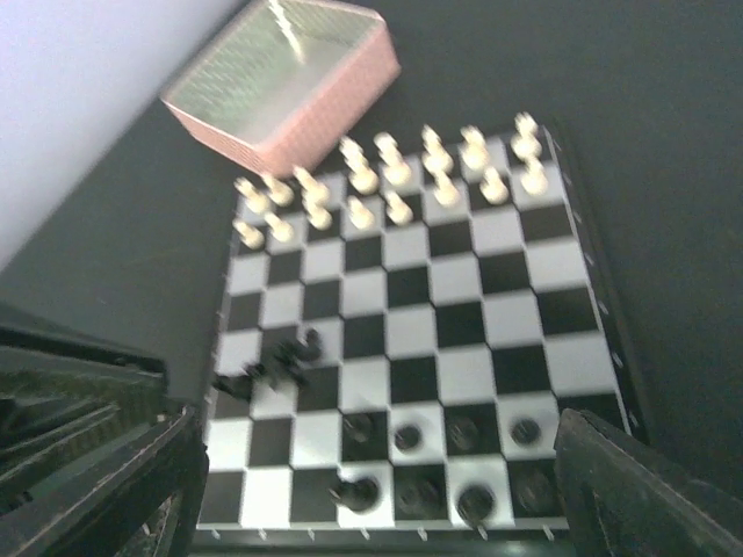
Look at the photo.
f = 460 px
Q1. side-to-side offset of the black pawn located at (476, 504) from fingertips
(A) right by 5.2 cm
(B) left by 5.2 cm
A1. A

Q2. Tell me the sideways offset of the board located at (470, 312) relative to the end effector.
(A) right by 5.9 cm
(B) left by 5.9 cm
A2. A

Q3. What's the approach distance from the fingertips to the board located at (470, 312)?
(A) 27.8 cm
(B) 17.8 cm
(C) 11.4 cm
A3. B

Q4. Looking at the wrist camera feed, what's the up/down separation between the black pawn located at (476, 504) and the gripper's pointing line?
(A) down by 13.3 cm
(B) up by 13.3 cm
A4. A

Q5. How much does the wrist need to advance for the fingertips to be even with the black pawn located at (476, 504)?
(A) 8.7 cm
(B) 22.4 cm
(C) 14.0 cm
(D) 5.4 cm
A5. A

